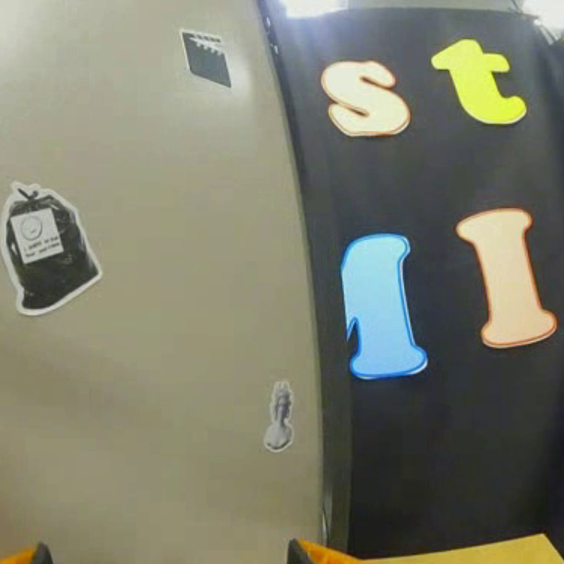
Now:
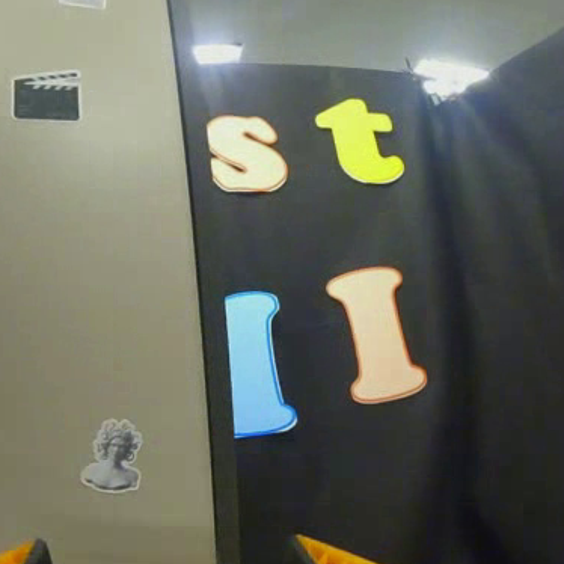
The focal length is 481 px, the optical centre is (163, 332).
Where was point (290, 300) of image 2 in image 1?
[420, 242]
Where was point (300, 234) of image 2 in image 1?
[427, 176]
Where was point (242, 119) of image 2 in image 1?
[357, 64]
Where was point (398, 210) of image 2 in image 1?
[524, 151]
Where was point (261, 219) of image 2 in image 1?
[387, 162]
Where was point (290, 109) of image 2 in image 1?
[404, 52]
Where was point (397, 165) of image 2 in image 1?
[519, 105]
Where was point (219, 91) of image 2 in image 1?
[331, 38]
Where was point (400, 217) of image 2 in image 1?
[526, 158]
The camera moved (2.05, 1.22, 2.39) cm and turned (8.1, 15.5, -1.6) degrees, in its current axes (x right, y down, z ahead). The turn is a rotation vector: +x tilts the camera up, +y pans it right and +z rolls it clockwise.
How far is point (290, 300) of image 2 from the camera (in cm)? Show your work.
Same point in image 1: (420, 242)
Lens distortion: too large to triangulate
Depth: about 91.6 cm
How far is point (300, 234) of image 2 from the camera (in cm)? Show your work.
Same point in image 1: (427, 176)
Lens distortion: too large to triangulate
Depth: about 97.0 cm
